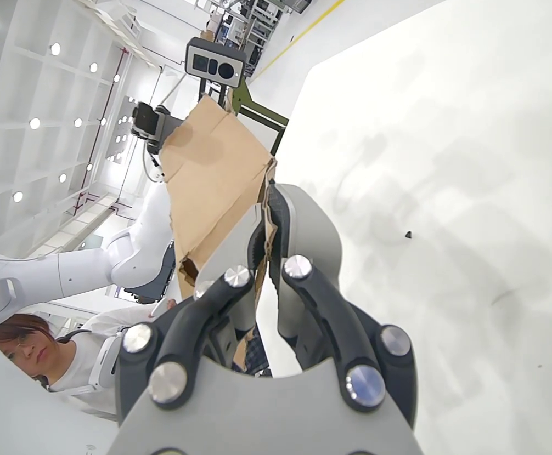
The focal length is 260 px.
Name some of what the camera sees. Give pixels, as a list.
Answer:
- carton (208, 166)

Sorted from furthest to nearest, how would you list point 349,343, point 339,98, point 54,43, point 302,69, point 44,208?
point 44,208
point 54,43
point 302,69
point 339,98
point 349,343

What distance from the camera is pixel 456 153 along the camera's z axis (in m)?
0.23

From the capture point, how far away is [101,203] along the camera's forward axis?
5.83 m

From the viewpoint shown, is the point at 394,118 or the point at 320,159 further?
the point at 320,159

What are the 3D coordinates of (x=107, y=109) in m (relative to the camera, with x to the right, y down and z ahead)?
(-3.797, -2.644, 5.507)

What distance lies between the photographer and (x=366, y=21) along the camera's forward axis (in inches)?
55.90

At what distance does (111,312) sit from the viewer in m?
0.96

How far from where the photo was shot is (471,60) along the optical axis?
225 millimetres

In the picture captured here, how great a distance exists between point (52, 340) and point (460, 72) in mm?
1132

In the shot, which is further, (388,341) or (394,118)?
(394,118)

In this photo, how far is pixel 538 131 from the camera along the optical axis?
0.17 m

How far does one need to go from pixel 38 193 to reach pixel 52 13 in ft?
10.30

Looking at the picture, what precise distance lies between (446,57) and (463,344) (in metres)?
0.29

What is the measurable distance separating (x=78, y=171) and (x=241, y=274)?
281.87 inches

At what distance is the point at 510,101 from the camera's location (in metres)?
0.19

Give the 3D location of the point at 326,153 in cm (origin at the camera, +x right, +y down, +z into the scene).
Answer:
(8.8, -13.2, 44.7)

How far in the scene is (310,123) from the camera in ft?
1.77
